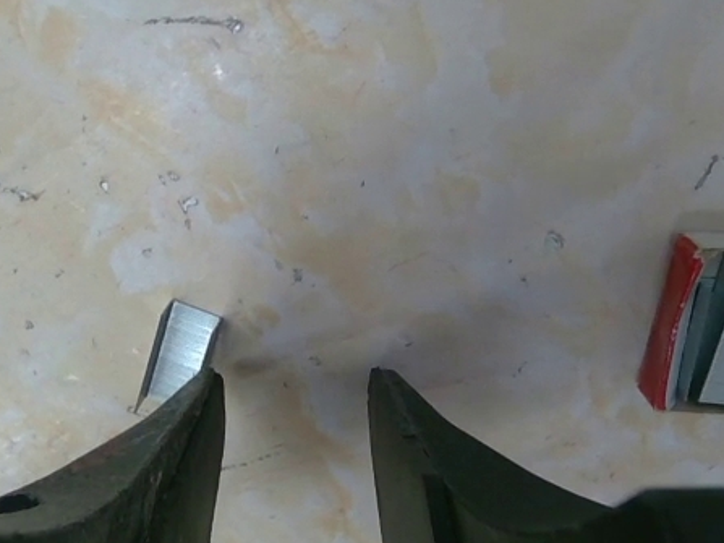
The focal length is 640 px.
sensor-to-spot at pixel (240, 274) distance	5.6in
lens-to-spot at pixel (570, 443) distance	6.1in
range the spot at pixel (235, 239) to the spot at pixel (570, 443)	3.7in
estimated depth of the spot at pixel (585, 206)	5.2in
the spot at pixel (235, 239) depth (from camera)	5.5in
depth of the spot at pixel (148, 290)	5.7in
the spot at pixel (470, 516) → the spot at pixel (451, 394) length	3.5in
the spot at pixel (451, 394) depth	6.0in
